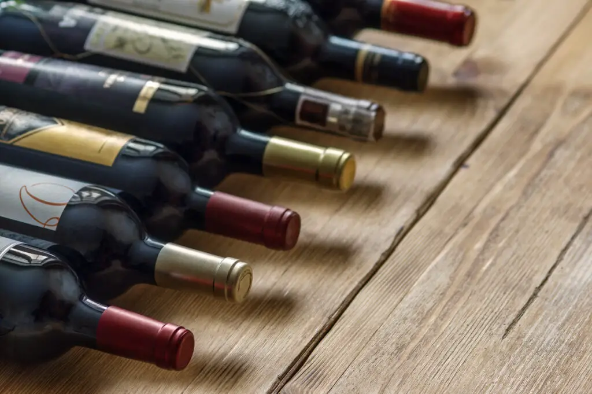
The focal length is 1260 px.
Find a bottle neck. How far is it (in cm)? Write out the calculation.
Location: (291, 161)
Opposite edges: (227, 147), (354, 172)
Span in pixels = √((354 - 227)² + (172 - 147)²) = 129 px
True span ≈ 9.1 cm
Depth = focal length × true span / span in pixels = 1260 × 9.1 / 129 = 88.9 cm
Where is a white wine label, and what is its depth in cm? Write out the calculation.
Location: (144, 41)
Opposite edges: (90, 32), (196, 48)
Span in pixels = √((196 - 90)² + (48 - 32)²) = 107 px
True span ≈ 8.0 cm
Depth = focal length × true span / span in pixels = 1260 × 8.0 / 107 = 94.2 cm
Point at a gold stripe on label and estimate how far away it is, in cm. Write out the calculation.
Location: (75, 142)
Opposite edges: (6, 141), (133, 137)
Span in pixels = √((133 - 6)² + (141 - 137)²) = 127 px
True span ≈ 8.6 cm
Depth = focal length × true span / span in pixels = 1260 × 8.6 / 127 = 85.3 cm
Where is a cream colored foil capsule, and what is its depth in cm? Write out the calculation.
Location: (203, 273)
Opposite edges: (156, 262), (250, 284)
Span in pixels = √((250 - 156)² + (284 - 262)²) = 97 px
True span ≈ 6.0 cm
Depth = focal length × true span / span in pixels = 1260 × 6.0 / 97 = 77.9 cm
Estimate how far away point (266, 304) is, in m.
0.842
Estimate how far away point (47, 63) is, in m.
0.921
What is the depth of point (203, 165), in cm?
89.1
